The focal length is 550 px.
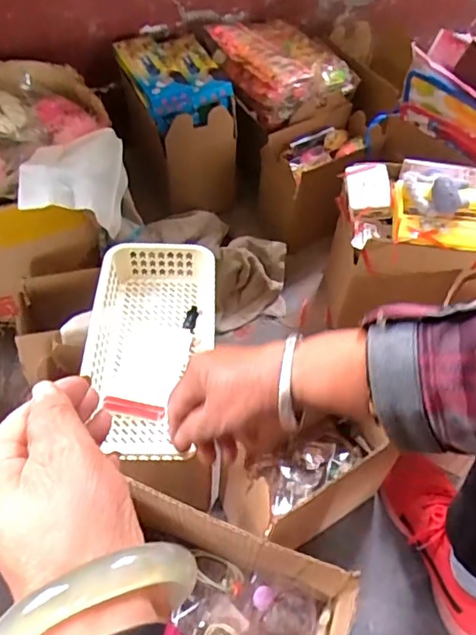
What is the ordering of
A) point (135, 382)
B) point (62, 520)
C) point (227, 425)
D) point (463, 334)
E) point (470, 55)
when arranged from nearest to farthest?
point (62, 520) → point (463, 334) → point (227, 425) → point (135, 382) → point (470, 55)

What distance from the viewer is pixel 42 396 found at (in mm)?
262

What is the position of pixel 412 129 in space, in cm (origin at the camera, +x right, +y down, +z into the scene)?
(27.7, -30.0, 86.7)

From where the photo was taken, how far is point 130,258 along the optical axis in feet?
2.23

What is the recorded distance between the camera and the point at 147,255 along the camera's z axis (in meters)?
0.68

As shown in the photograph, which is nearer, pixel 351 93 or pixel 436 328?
pixel 436 328

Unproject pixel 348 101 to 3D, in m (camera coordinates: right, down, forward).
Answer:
(0.201, -0.393, 0.990)

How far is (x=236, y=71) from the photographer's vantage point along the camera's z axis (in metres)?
0.96

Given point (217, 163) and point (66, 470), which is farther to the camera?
point (217, 163)

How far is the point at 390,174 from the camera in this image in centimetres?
79.4

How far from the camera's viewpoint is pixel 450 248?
0.70 meters

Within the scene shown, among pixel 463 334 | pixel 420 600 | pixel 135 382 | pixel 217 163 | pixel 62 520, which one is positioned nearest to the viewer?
pixel 62 520

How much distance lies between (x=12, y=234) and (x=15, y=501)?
1.771ft

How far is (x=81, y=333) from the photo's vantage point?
635 millimetres

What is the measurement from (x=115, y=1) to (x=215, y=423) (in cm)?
92.6

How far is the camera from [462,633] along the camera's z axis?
24.63 inches

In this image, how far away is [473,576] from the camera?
0.59 m

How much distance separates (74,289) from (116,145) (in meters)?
0.20

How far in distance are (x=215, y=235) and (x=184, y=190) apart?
11.8 centimetres

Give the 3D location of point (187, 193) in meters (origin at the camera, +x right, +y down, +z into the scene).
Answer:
(-0.092, -0.227, 1.007)

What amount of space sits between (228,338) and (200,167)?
31.3cm

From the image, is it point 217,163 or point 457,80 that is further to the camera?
point 217,163

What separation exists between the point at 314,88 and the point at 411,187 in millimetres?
328
